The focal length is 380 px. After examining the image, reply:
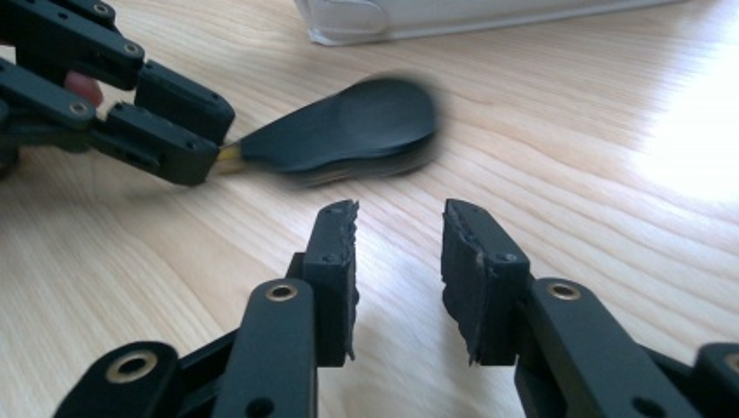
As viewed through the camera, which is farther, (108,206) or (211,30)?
(211,30)

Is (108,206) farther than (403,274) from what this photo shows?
Yes

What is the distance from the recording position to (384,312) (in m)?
0.117

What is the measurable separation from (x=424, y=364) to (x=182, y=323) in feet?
0.264

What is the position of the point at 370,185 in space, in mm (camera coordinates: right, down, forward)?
(1, -9, 150)

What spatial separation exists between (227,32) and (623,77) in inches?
9.16

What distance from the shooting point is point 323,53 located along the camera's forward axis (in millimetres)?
217

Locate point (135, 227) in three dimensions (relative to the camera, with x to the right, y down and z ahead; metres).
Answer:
(-0.097, 0.008, 0.156)

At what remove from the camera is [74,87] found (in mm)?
165

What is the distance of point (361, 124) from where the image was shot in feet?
0.518

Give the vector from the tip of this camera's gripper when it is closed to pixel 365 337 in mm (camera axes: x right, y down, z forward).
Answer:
(-10, 32, 1)

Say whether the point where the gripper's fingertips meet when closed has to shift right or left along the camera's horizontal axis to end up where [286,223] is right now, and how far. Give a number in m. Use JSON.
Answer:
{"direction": "left", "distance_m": 0.040}

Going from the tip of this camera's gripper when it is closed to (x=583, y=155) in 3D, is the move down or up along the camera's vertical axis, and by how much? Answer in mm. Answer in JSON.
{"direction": "up", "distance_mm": 27}

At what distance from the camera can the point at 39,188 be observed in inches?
7.12

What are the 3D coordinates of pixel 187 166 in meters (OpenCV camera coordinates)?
(-0.073, -0.017, 0.152)

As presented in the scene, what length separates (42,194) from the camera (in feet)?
0.584

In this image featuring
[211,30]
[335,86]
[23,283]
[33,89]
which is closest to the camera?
[33,89]

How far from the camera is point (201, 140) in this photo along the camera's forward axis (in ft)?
0.499

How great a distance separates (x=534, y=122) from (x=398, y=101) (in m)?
0.058

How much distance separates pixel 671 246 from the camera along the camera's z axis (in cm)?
11.6

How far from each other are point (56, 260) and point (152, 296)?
0.053 metres

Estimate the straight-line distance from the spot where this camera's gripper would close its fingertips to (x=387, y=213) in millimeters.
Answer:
29

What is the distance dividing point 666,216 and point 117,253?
0.651ft

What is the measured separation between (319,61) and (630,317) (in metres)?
0.186

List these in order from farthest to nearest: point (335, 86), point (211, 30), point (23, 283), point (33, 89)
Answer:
point (211, 30) → point (335, 86) → point (23, 283) → point (33, 89)

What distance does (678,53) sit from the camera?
6.73 inches

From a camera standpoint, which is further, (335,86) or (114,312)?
(335,86)
